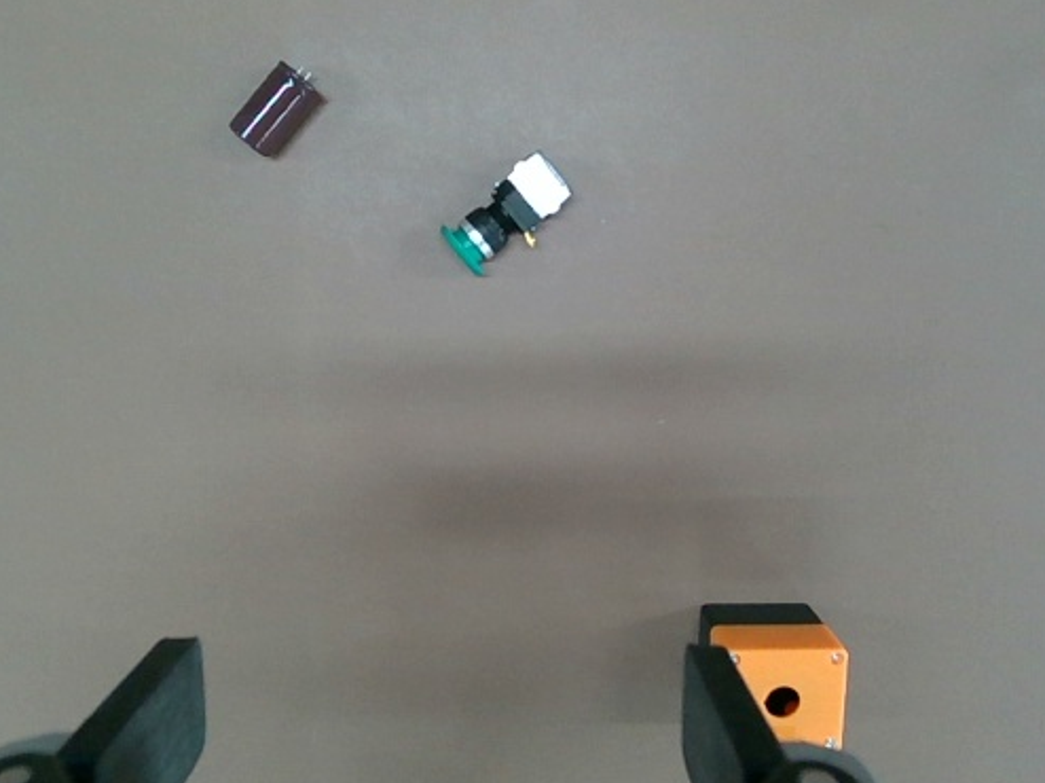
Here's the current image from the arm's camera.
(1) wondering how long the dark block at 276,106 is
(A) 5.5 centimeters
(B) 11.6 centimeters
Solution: (A)
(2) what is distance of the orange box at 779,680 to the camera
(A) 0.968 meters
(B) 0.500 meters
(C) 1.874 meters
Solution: (B)
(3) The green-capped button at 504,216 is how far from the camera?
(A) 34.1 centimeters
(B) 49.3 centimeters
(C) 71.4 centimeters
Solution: (B)
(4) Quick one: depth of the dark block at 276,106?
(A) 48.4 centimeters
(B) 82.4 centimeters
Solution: (A)
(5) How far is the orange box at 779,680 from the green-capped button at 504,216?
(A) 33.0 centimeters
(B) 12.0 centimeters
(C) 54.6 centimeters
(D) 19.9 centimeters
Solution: (A)
